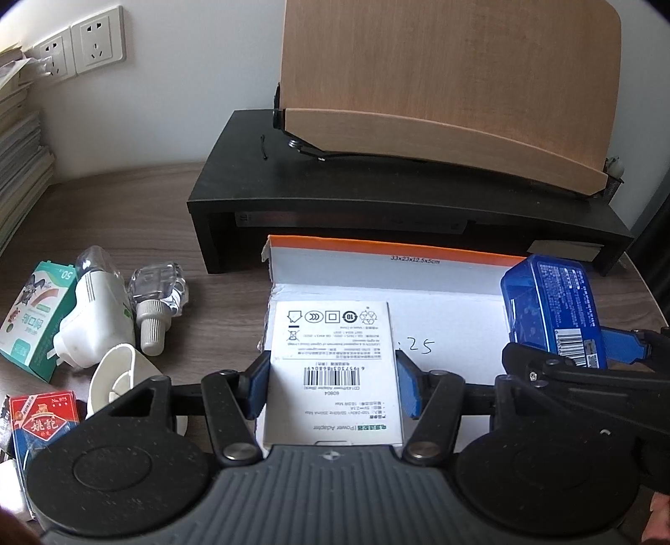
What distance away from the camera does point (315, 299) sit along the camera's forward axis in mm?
245

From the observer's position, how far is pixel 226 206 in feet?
0.678

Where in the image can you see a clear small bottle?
(155, 302)

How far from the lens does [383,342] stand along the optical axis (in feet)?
0.468

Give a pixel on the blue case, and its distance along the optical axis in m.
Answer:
[553, 310], 0.138 m

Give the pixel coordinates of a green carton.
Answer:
(32,319)

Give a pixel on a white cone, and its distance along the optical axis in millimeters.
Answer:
[117, 377], 145 millimeters

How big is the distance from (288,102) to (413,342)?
8.44 inches

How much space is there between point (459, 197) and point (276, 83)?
0.261m

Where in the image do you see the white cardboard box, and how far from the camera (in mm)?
(452, 294), 259 mm

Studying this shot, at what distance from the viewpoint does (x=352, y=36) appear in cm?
19.2

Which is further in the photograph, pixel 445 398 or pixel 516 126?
pixel 516 126

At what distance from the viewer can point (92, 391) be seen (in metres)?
0.129

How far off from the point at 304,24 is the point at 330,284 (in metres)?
0.219

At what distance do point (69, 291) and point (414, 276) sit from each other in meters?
0.293

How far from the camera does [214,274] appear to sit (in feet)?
0.842

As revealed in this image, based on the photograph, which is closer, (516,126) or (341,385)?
(341,385)

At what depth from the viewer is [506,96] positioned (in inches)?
8.83

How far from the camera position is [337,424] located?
118 millimetres

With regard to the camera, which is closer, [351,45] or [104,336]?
[104,336]

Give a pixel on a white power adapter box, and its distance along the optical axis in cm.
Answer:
(333, 361), 13.6 cm

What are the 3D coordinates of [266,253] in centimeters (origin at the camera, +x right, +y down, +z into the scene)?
(-4.9, -2.4, 22.6)

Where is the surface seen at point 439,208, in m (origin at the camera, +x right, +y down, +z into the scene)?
(0.081, -0.059, 0.225)
